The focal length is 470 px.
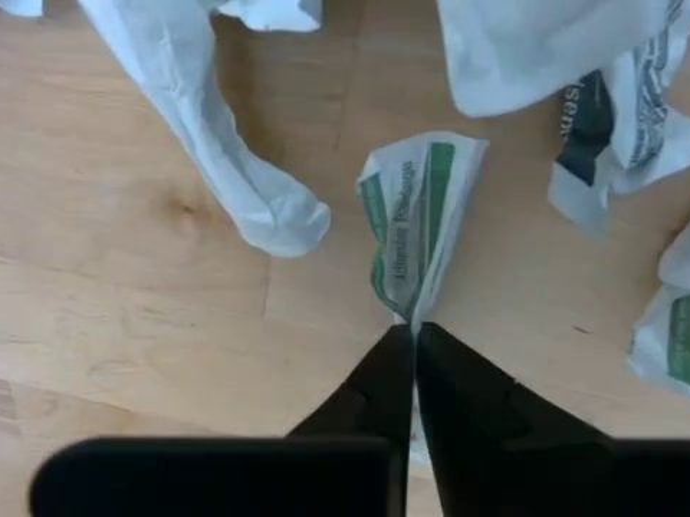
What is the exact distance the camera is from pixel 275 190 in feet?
0.29

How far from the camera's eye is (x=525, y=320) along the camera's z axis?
0.348ft

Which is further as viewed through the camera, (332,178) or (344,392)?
(332,178)

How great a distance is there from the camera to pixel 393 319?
114mm

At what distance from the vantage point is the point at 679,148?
0.08m

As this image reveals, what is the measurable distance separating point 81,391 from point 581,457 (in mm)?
159

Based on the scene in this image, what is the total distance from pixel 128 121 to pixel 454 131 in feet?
0.23

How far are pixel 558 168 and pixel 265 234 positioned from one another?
58mm

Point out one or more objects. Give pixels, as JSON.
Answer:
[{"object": "white-and-green packet", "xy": [416, 216]}]

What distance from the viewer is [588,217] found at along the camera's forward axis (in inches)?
3.52

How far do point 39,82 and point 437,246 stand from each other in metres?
0.09

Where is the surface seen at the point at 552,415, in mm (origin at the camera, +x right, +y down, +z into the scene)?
(28, 21, 61)

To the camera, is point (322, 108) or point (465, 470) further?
point (322, 108)

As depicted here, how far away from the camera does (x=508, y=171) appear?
90mm

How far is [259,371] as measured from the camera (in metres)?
0.13

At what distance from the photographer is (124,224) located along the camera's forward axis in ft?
0.38

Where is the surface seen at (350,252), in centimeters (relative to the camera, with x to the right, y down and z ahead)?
(0.1, -0.1, 10.7)

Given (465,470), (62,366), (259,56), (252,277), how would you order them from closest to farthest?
(465,470)
(259,56)
(252,277)
(62,366)
